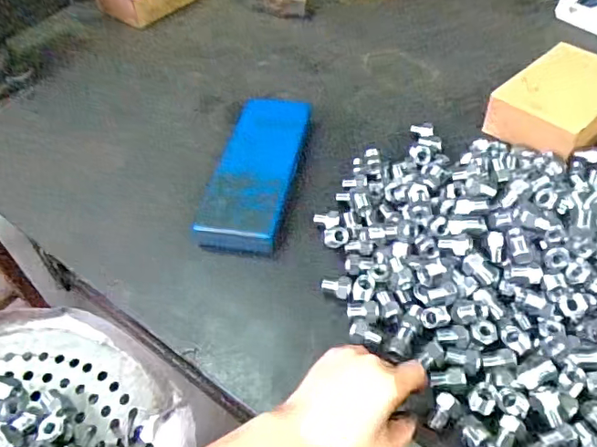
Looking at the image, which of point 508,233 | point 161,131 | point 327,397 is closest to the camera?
point 327,397

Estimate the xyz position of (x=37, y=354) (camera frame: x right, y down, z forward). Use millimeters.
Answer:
(-275, 138, 554)

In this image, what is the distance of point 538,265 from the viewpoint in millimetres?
486

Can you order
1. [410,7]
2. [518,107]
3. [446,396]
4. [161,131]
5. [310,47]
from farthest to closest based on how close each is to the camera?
1. [410,7]
2. [310,47]
3. [161,131]
4. [518,107]
5. [446,396]

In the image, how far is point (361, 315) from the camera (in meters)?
0.489

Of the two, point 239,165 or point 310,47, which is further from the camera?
point 310,47

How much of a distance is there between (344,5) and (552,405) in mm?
785

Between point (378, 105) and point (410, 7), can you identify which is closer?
point (378, 105)

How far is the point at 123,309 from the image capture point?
549 mm

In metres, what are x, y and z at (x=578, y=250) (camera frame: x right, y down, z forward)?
(0.256, 0.025, 0.480)

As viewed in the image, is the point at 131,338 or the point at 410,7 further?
the point at 410,7

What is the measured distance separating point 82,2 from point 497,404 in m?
0.867

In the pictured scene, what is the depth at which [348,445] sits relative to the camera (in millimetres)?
357

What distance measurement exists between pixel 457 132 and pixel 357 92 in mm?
159

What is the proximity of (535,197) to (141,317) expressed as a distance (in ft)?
1.343

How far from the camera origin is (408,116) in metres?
0.720

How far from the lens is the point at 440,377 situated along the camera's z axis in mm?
451

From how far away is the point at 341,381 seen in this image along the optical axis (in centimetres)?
38.3

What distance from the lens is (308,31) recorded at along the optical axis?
89.4cm

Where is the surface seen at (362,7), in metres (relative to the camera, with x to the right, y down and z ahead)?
(0.118, -0.395, 0.960)

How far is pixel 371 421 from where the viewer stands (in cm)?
36.4

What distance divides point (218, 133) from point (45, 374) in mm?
361

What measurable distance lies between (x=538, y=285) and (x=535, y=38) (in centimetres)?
55.5
